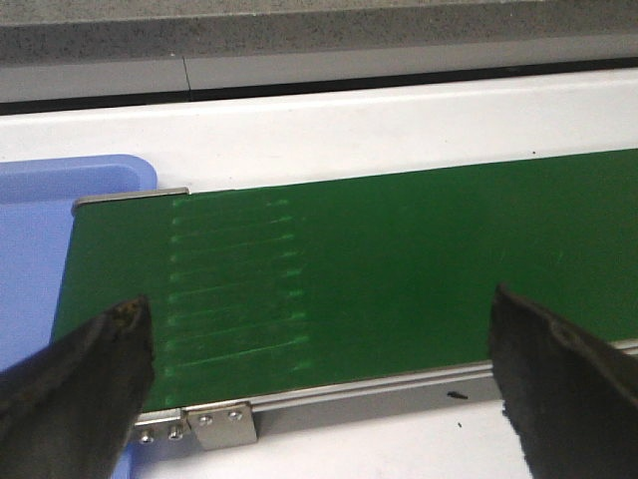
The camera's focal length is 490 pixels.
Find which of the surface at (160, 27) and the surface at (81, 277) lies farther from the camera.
surface at (160, 27)
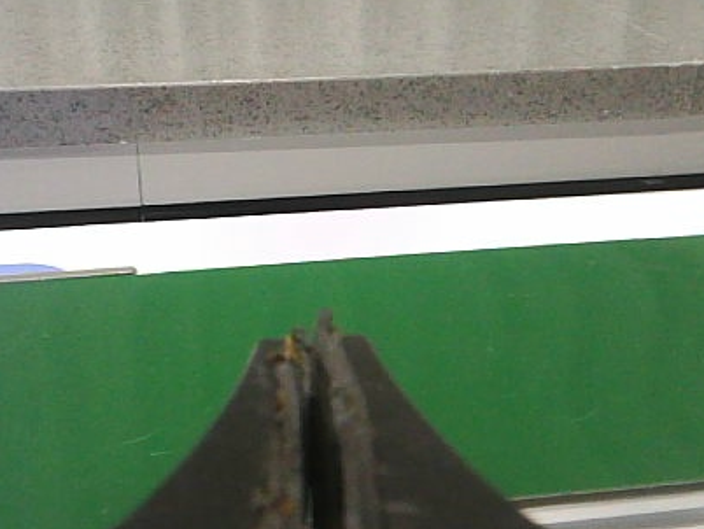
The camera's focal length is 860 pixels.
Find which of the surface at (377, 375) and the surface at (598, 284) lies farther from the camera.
surface at (598, 284)
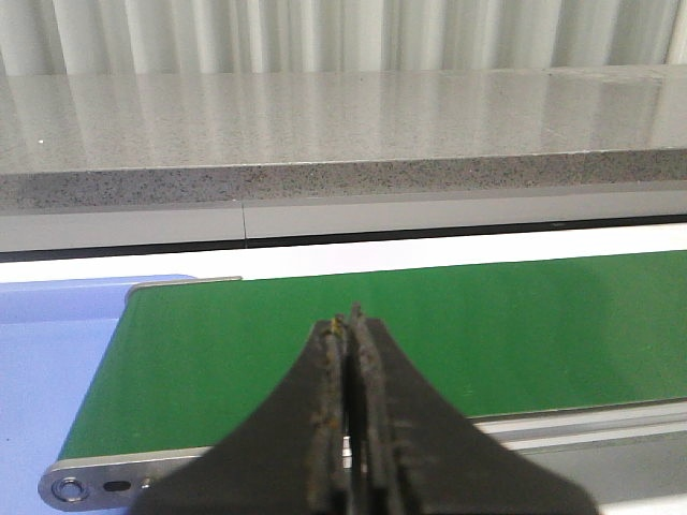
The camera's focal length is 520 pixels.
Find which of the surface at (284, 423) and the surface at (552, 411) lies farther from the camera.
surface at (552, 411)
